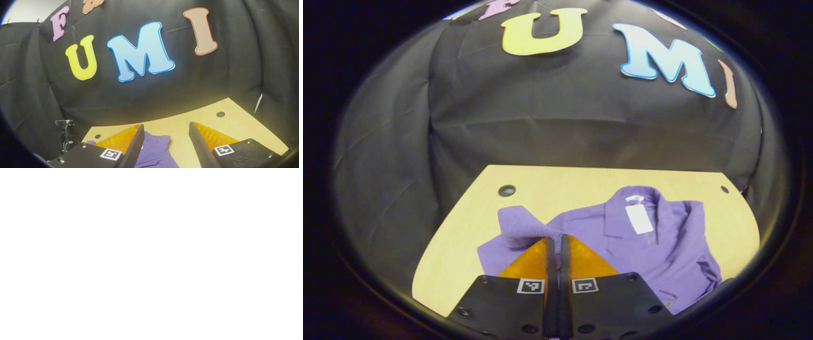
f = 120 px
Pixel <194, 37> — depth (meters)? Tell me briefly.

Pixel <194, 37> has a depth from the camera of 0.565 m.

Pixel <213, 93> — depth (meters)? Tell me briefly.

Pixel <213, 93> has a depth from the camera of 0.676 m.

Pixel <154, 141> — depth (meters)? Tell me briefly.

Pixel <154, 141> has a depth from the camera of 0.541 m.

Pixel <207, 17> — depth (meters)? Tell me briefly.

Pixel <207, 17> has a depth from the camera of 0.518 m.

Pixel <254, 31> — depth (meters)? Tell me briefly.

Pixel <254, 31> has a depth from the camera of 0.423 m.

